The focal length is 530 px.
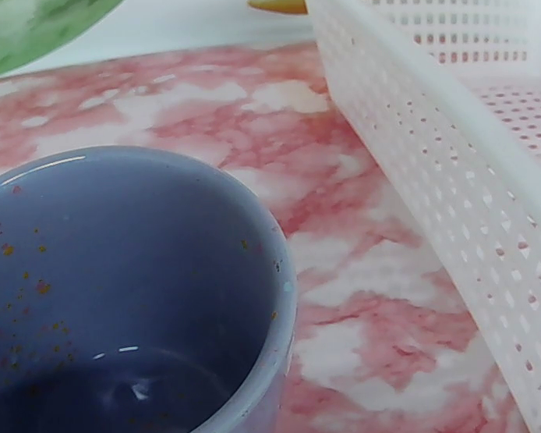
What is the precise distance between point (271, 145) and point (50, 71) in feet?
0.619

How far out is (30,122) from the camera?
31.0 cm

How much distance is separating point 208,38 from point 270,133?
158 mm

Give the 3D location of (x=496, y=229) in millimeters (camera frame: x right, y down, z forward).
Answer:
(73, 4, 156)

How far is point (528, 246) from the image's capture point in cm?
13.7

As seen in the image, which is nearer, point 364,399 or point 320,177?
point 364,399

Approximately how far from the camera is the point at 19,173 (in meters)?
0.126

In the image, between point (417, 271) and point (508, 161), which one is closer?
point (508, 161)

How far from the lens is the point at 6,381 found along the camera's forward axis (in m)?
0.143

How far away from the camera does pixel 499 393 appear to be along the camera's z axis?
0.611 feet

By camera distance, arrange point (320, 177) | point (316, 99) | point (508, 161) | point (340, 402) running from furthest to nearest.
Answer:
point (316, 99)
point (320, 177)
point (340, 402)
point (508, 161)

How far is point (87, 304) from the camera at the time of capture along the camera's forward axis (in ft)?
0.528

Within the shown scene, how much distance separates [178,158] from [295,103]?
206mm

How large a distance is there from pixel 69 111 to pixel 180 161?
0.726 feet

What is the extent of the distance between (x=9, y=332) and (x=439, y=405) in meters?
0.154

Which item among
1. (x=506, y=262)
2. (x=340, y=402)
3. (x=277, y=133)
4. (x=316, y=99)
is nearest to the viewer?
(x=506, y=262)

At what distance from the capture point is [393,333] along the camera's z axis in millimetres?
207

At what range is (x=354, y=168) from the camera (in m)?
0.281

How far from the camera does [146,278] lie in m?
0.157

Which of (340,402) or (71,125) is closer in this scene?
(340,402)

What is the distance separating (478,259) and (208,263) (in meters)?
0.101

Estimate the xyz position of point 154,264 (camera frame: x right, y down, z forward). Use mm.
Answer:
(-34, 14, 152)

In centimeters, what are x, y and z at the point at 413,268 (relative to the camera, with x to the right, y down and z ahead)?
(6.5, 2.3, 23.2)
